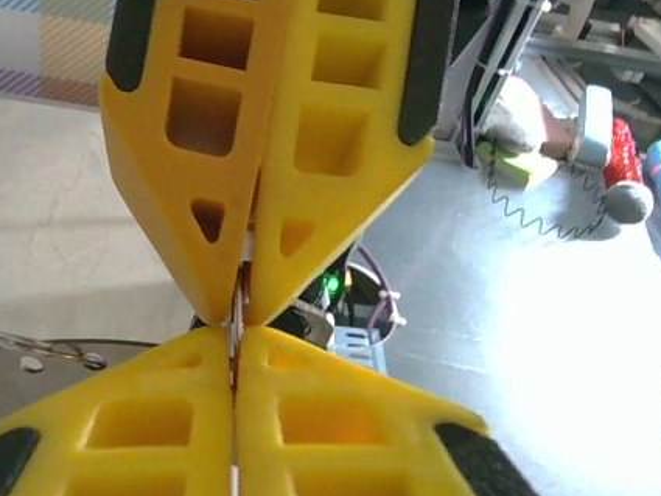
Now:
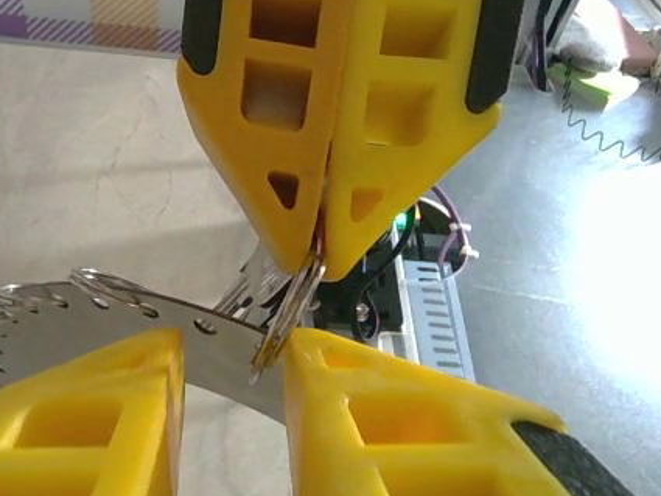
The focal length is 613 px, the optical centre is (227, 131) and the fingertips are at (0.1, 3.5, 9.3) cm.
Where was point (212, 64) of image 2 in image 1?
[137, 81]
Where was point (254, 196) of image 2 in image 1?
[175, 226]
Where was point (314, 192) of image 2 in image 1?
[241, 223]
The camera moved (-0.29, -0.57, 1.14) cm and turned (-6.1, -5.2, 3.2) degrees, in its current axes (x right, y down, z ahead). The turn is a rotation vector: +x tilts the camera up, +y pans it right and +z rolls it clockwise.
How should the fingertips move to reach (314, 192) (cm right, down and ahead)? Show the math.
Match in image 1: (241, 223)
Lens distortion: small
Without the rotation = (241, 223) rotated by (6.1, 5.2, -3.2) degrees = (300, 155)
Shift in y = 155 − 192 = -37 px
Pixels from centre = 155 − 131 = 24 px
Depth = (focal length × move down − pixels from centre × move ahead) / shift = (613 × (-0.57) − 24 × 1.14) / (-37) = (-349.41 − 27.36) / (-37) = -376.77 / (-37) = 10.2 cm
Right of the camera = (x − centre x) × depth / focal length = (314 − 227) × 10.2 / 613 = 1.4 cm
Down from the camera = (y − centre y) × depth / focal length = (192 − 131) × 10.2 / 613 = 1.0 cm
From the fingertips = (right, down, depth) − fingertips = (1.4, 1.0, 10.2) − (0.1, 3.5, 9.3) = (1.3, -2.5, 0.9) cm
Would the fingertips close on that exact spot? no
